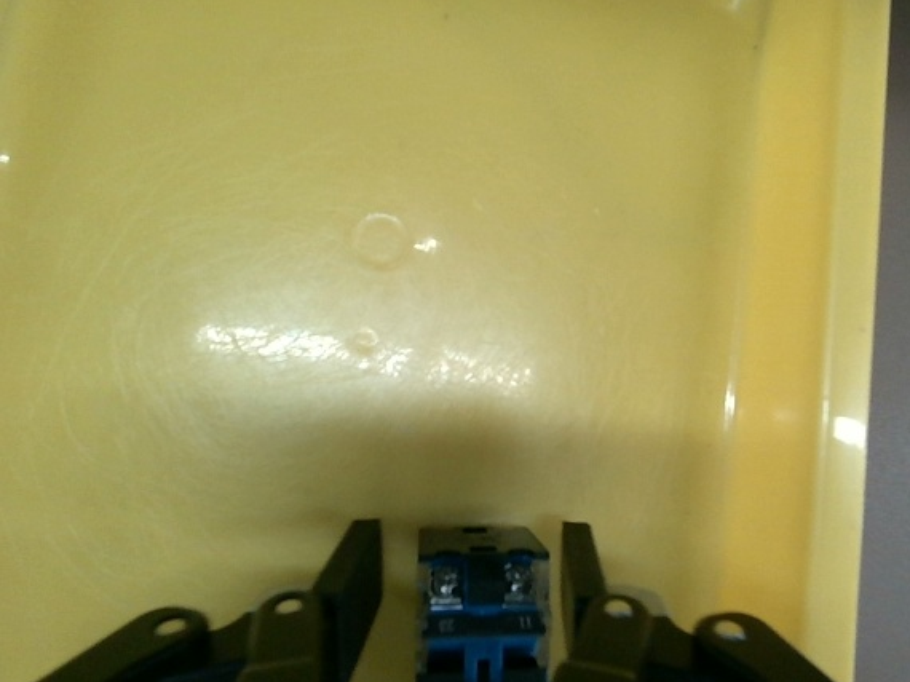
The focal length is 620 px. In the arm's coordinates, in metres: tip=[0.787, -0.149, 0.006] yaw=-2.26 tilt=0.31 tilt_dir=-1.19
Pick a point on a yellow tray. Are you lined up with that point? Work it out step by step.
Yellow tray: pixel (406, 235)
Where the gripper would land: (474, 558)
Offset right in the picture ≈ -0.018 m
Offset up in the picture ≈ 0.088 m
Picture right, in the arm's axes = (cos(yaw), sin(yaw)) = (cos(-2.26), sin(-2.26)) = (-0.636, -0.772)
Picture up, in the arm's axes = (-sin(yaw), cos(yaw)) = (0.772, -0.636)
Move = offset right · picture right + offset up · picture up = -0.018 · (-0.636, -0.772) + 0.088 · (0.772, -0.636) = (0.079, -0.042) m
New position = tip + move = (0.787, -0.149) + (0.079, -0.042) = (0.866, -0.191) m
Distance to move = √(0.079² + (-0.042)²) = 0.089 m
Lined up (within 0.02 m)? 0.089 ≥ 0.02, so no
